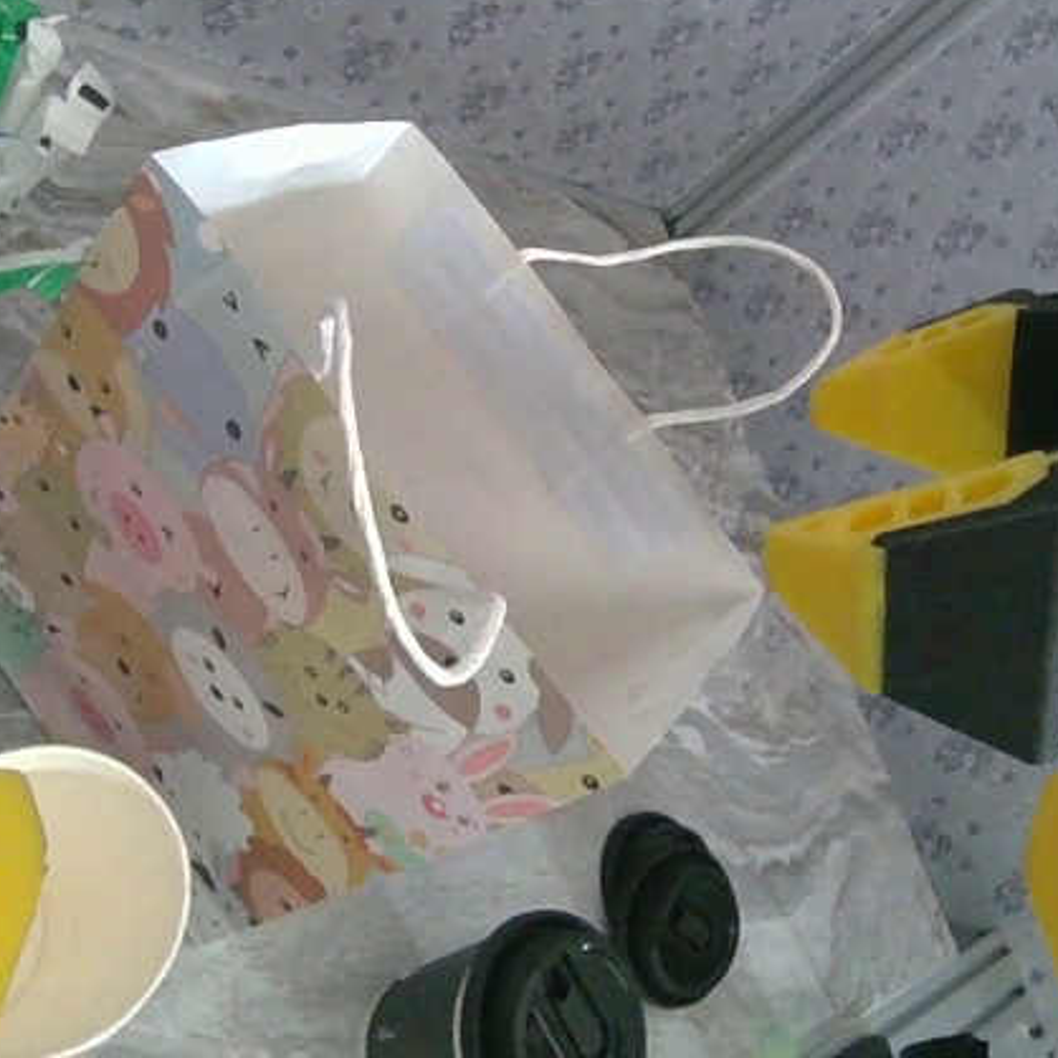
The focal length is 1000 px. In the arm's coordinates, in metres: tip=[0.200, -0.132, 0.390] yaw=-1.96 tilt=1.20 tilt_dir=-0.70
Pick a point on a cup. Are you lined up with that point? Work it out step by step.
Cup: at (105, 920)
Going straight down, the gripper lands: left of the picture
Error right in the picture ≈ 0.053 m
Error up in the picture ≈ 0.049 m
Picture right, in the arm's axes = (cos(yaw), sin(yaw)) = (cos(-1.96), sin(-1.96)) = (-0.379, -0.925)
Picture up, in the arm's axes = (-sin(yaw), cos(yaw)) = (0.925, -0.379)
Move = error right · picture right + error up · picture up = 0.053 · (-0.379, -0.925) + 0.049 · (0.925, -0.379) = (0.025, -0.068) m
Goal = tip + move = (0.200, -0.132) + (0.025, -0.068) = (0.225, -0.200) m
Length of the move = √(0.025² + (-0.068)²) = 0.072 m
Lined up (within 0.02 m)? 0.072 ≥ 0.02, so no
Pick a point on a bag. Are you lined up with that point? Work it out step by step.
Bag: at (383, 502)
Going straight down, the gripper lands: left of the picture
Error right in the picture ≈ 0.044 m
Error up in the picture ≈ 0.120 m
Picture right, in the arm's axes = (cos(yaw), sin(yaw)) = (cos(-1.96), sin(-1.96)) = (-0.379, -0.925)
Picture up, in the arm's axes = (-sin(yaw), cos(yaw)) = (0.925, -0.379)
Move = error right · picture right + error up · picture up = 0.044 · (-0.379, -0.925) + 0.120 · (0.925, -0.379) = (0.094, -0.086) m
Goal = tip + move = (0.200, -0.132) + (0.094, -0.086) = (0.294, -0.218) m
Length of the move = √(0.094² + (-0.086)²) = 0.127 m
Lined up (within 0.02 m)? 0.127 ≥ 0.02, so no
